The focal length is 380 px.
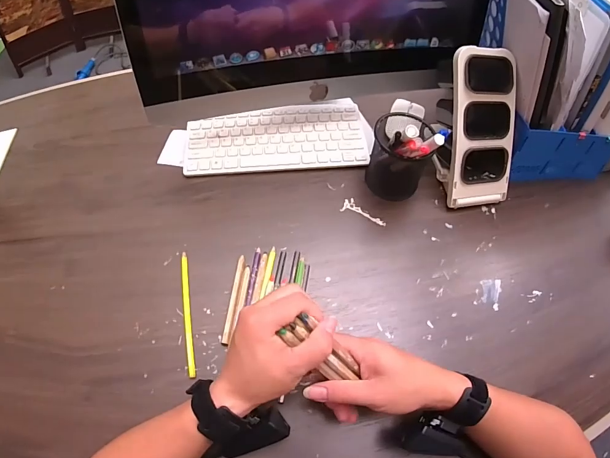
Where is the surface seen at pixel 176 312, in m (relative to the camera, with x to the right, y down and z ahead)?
(-0.156, 0.106, 0.438)

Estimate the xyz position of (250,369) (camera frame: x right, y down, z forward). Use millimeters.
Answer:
(-43, 115, 290)

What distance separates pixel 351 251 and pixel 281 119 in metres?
0.240

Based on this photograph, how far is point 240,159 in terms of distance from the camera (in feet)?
1.788

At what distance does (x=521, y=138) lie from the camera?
48.8 cm

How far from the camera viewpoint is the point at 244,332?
297mm

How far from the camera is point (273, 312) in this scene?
301mm

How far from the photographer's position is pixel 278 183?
0.540m

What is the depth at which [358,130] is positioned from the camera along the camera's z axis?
58.6 cm

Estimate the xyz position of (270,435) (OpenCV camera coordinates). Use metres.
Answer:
(-0.030, 0.202, 0.326)

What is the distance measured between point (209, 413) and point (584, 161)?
2.252ft

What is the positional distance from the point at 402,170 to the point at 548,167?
0.289 meters

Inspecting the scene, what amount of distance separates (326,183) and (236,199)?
13.1 centimetres

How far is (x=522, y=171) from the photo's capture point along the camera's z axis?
0.552 m

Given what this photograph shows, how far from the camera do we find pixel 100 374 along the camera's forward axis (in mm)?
386

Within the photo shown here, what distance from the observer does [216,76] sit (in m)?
0.731

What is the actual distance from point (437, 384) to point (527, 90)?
408 millimetres

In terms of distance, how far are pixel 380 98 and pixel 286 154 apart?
0.232 metres
